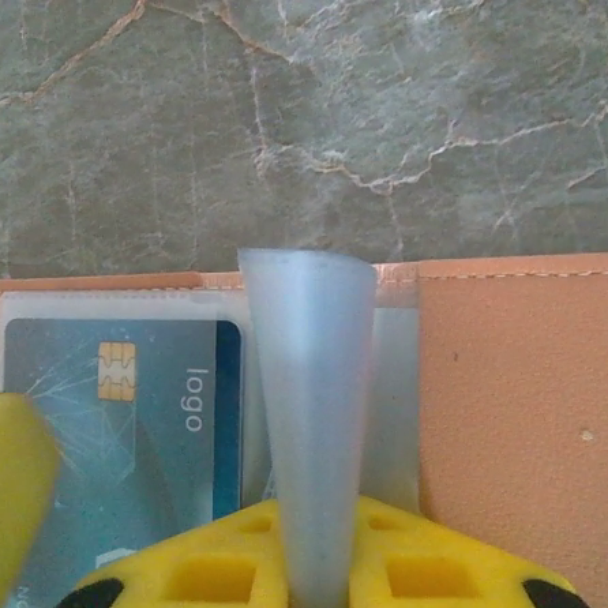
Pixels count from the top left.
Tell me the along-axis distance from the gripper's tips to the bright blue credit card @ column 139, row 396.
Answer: 15 mm
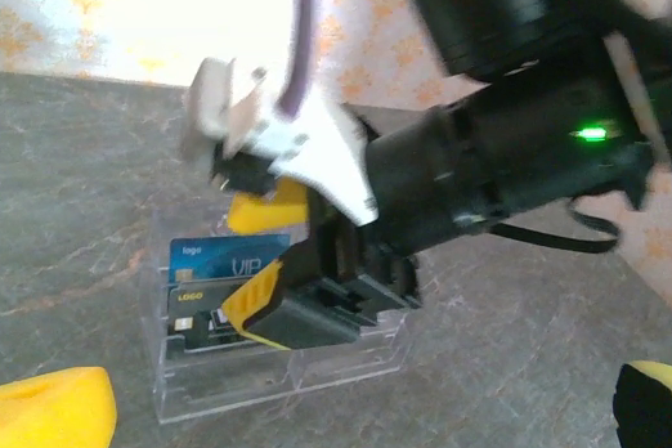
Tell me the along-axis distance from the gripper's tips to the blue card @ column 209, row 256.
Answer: 214 mm
